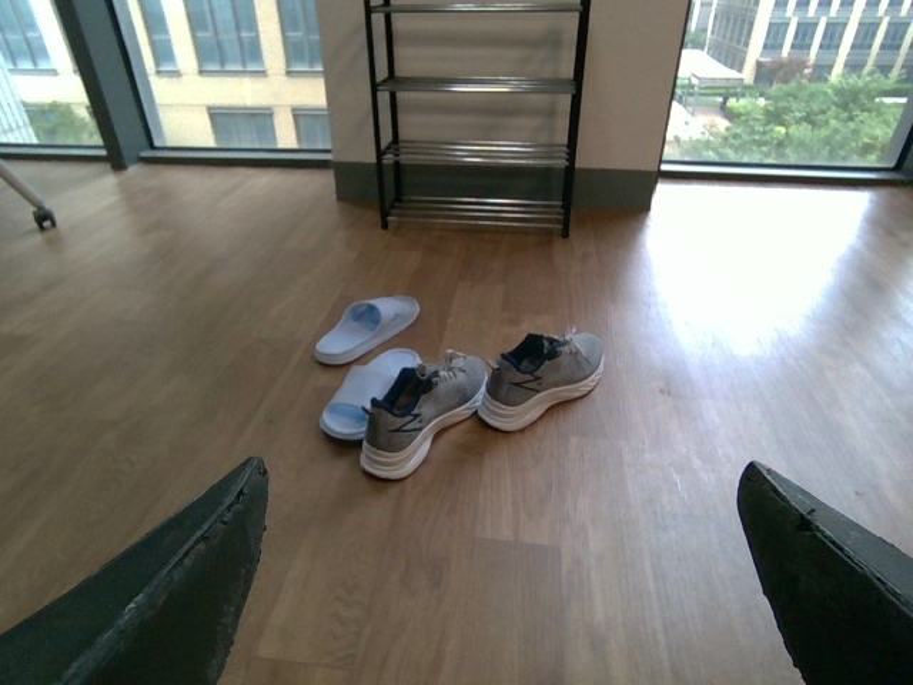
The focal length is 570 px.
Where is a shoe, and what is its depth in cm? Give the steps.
Position in the image: (430, 398)
Edges: (361, 465), (472, 357)
Apparent size = sqrt((472 - 361)**2 + (465 - 357)**2) = 155 px
Physical size ~ 23.6 cm
Distance = focal length * physical size / apparent size = 570 * 23.6 / 155 = 86.8 cm
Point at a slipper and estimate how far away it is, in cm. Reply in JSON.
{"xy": [368, 321], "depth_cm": 106.7}
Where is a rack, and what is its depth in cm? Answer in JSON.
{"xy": [397, 153], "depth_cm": 158.0}
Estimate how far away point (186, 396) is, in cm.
92.8
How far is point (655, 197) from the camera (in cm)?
179.5
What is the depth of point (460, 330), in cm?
110.6
